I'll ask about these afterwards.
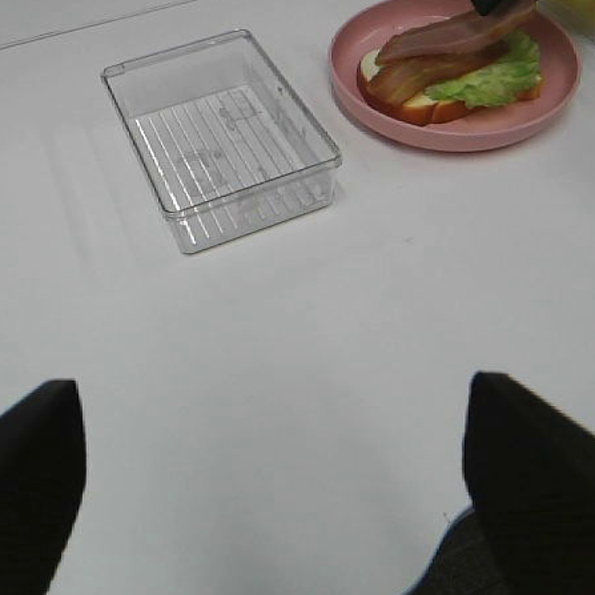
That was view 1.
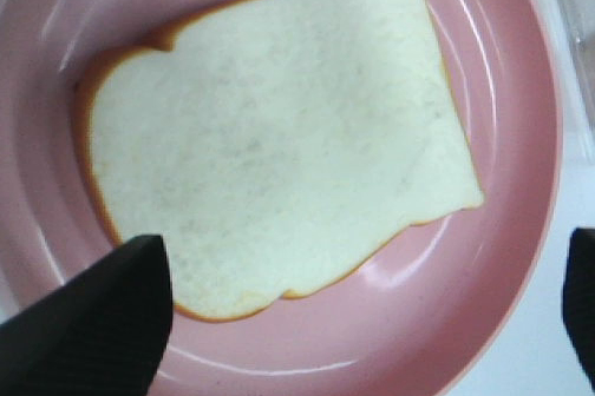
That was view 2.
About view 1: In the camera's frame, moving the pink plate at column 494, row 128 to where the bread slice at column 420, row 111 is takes 0.059 meters left, 0.014 meters up and 0.001 meters back.
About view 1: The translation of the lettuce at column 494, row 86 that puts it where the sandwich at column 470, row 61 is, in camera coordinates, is 0.016 meters left, 0.022 meters up and 0.010 meters forward.
